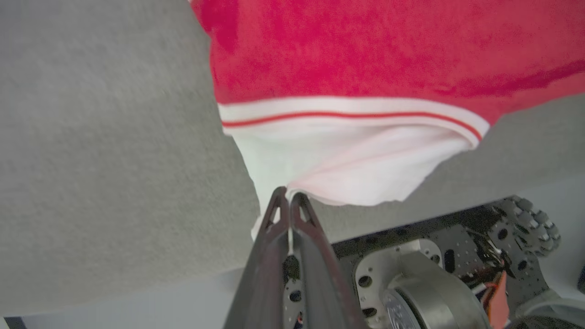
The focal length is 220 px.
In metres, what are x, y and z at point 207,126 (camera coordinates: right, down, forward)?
(-0.055, -0.032, 0.143)

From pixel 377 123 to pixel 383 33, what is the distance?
55 millimetres

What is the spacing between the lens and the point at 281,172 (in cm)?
14.6

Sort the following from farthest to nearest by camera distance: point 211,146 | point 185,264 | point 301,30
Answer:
point 185,264 > point 211,146 > point 301,30

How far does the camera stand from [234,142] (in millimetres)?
149

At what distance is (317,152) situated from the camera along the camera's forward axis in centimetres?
14.3

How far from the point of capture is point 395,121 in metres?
0.14

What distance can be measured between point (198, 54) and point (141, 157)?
7.5 cm

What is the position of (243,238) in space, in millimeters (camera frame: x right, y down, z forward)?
(-39, 49, 173)

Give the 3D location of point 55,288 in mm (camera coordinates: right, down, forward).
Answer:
(-190, 90, 165)

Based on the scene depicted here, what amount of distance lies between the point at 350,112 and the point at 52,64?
183 millimetres

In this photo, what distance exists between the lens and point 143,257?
16.6 centimetres

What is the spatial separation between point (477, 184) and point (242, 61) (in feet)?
0.67

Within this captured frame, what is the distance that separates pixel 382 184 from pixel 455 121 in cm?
6.5

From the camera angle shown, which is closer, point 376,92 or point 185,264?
point 376,92

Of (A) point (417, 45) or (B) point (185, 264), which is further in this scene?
(B) point (185, 264)

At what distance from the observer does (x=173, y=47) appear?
5.05 inches

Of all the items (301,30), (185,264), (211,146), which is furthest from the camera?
(185,264)

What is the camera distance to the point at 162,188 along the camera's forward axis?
5.98 inches

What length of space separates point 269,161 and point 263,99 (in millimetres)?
38

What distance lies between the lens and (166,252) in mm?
167

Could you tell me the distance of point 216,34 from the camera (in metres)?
0.12

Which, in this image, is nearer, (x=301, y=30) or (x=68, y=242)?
(x=301, y=30)
